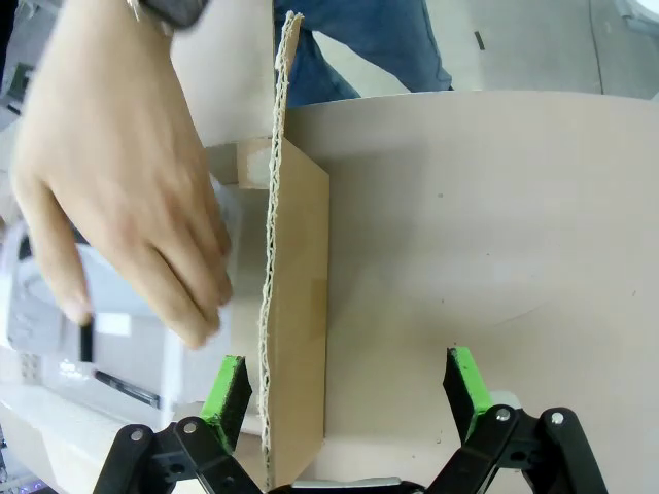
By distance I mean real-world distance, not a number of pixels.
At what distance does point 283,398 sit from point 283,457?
4.5cm

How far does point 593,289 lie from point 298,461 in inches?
10.71

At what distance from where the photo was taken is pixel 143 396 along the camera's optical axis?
0.360 metres

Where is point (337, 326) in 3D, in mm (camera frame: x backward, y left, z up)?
(-314, -6, -61)

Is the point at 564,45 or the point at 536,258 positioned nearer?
the point at 536,258

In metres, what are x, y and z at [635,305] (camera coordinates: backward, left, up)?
(-0.236, -0.255, -0.042)

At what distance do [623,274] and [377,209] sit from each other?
0.726 feet

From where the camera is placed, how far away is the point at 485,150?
285mm

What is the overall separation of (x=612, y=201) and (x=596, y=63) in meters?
1.172

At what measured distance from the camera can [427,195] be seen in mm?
298

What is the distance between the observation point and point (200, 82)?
250 mm

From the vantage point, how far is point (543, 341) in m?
0.261

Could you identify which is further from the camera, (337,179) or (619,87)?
(619,87)

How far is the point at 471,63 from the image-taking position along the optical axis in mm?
1107

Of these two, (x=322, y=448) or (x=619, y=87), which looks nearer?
(x=322, y=448)

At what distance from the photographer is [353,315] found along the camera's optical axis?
0.311m

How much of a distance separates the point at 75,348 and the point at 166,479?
0.408 metres

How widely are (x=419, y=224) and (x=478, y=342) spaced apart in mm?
107

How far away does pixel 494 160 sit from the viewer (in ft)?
0.926

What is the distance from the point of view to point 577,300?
25.4 centimetres

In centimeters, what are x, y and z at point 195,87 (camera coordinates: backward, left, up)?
(-25.1, 10.3, 12.7)
